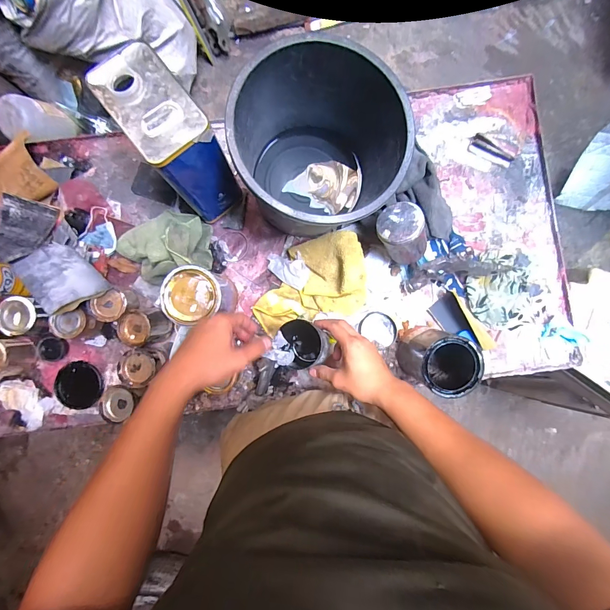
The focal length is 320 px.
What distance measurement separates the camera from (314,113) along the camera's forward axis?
626 mm

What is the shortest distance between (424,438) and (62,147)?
35.62 inches

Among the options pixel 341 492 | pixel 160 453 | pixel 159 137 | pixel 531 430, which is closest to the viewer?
pixel 341 492

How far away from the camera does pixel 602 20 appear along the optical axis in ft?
4.800

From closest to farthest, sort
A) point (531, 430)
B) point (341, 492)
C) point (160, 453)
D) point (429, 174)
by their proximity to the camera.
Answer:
point (341, 492) < point (160, 453) < point (429, 174) < point (531, 430)

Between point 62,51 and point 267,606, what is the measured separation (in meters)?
1.554

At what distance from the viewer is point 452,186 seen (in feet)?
2.304

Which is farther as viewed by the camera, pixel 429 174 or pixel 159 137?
pixel 429 174

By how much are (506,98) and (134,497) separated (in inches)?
38.17

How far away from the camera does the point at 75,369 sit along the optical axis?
27.19 inches

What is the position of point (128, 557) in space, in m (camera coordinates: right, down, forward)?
(-0.169, 0.243, 0.312)

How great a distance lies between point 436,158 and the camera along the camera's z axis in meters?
0.703

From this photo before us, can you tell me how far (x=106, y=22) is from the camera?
43.56 inches

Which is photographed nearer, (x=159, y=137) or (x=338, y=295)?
(x=159, y=137)

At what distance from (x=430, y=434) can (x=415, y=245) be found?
327 millimetres

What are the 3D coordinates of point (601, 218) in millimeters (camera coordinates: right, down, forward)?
(1297, -380, 1414)

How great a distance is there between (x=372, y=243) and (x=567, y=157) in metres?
1.437

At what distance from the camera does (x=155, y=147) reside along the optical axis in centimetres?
44.9

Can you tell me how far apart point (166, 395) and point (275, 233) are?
1.415ft

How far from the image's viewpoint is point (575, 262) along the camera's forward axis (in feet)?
4.628

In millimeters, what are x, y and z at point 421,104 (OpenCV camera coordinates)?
(256, -441, 711)

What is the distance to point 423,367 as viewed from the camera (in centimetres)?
54.4

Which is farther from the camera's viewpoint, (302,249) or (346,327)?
(302,249)
